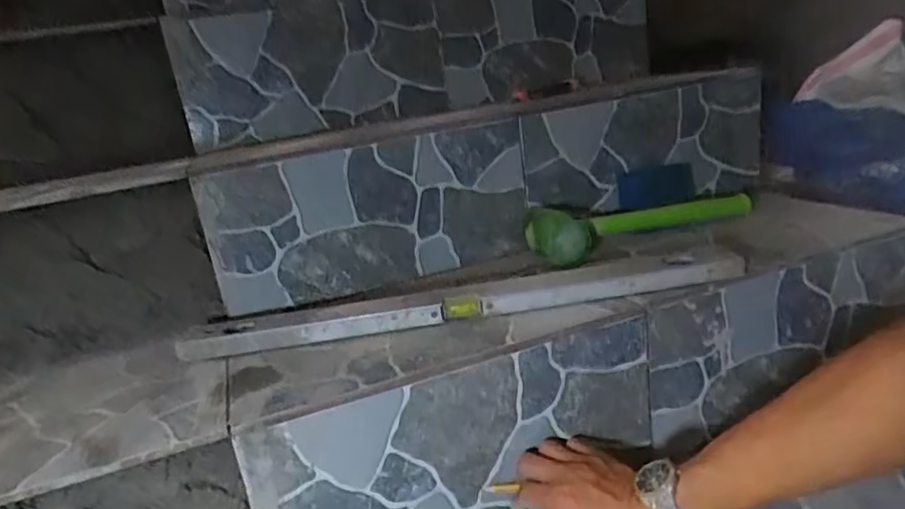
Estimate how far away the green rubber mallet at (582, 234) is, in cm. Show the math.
Endpoints: (524, 228), (749, 211)
True size: about 29.2 cm
Size in the image = sqrt((749 - 524)^2 + (228 - 211)^2) = 226 px
Focal length: about 610 px
Distance from the camera = focal length * true size / size in the image = 610 * 29.2 / 226 = 78.8 cm
